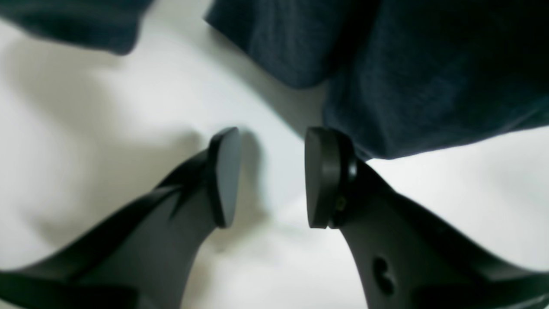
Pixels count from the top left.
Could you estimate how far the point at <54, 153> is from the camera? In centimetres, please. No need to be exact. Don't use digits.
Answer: Eighteen centimetres
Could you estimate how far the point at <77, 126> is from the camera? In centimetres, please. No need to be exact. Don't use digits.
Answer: Eighteen centimetres
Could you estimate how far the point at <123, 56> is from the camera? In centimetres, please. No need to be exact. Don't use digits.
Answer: Nineteen centimetres
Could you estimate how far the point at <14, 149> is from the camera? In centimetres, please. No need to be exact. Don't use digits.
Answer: Eighteen centimetres
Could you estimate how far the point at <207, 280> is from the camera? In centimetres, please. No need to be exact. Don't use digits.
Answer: Fifteen centimetres
